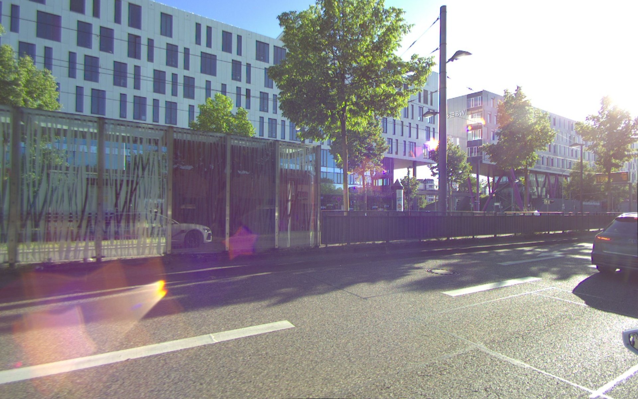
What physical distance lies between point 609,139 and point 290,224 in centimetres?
2086

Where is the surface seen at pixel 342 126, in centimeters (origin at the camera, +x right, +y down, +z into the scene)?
(62, -209, 951)

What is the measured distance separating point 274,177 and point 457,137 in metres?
79.9

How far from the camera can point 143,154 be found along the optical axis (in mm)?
6529

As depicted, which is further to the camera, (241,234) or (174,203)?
(241,234)

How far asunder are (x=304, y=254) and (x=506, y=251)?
701 cm

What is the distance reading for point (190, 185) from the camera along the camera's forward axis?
7.08 metres

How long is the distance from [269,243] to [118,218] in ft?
10.6

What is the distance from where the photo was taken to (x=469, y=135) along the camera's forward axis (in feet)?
253

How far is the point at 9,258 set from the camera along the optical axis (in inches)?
215

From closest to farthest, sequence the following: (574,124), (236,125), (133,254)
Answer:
1. (133,254)
2. (236,125)
3. (574,124)

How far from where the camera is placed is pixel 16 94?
1389 cm

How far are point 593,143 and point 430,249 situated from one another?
17.5 metres

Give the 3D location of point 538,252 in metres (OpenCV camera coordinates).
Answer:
(7.16, 1.61, 10.78)

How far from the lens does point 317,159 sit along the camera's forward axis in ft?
28.4

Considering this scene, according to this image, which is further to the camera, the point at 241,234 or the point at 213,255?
the point at 241,234

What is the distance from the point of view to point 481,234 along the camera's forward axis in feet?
42.7

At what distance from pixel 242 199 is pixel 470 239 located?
27.8ft

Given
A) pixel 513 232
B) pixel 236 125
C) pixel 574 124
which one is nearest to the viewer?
pixel 513 232

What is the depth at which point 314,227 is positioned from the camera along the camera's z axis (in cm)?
870

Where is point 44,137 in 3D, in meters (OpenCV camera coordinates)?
(-4.83, -1.08, 5.70)

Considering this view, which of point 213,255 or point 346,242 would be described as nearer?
point 213,255

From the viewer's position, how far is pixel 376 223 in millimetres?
9742
